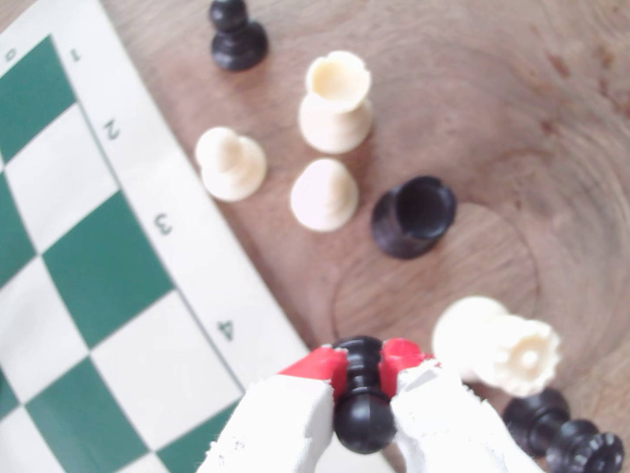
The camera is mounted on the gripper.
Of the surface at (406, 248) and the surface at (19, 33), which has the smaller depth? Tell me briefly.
The closer one is the surface at (406, 248).

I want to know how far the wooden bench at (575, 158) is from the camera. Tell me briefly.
It's about 15.8 cm away.

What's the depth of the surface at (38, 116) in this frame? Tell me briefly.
I'd say 16.3 cm.

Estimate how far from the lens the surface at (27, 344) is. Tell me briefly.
The surface at (27, 344) sits about 15.5 cm away.

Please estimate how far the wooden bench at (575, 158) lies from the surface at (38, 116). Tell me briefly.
It's about 18.4 cm.

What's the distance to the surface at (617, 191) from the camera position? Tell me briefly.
Around 15.6 cm.

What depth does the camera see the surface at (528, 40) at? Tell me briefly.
16.3 cm from the camera.

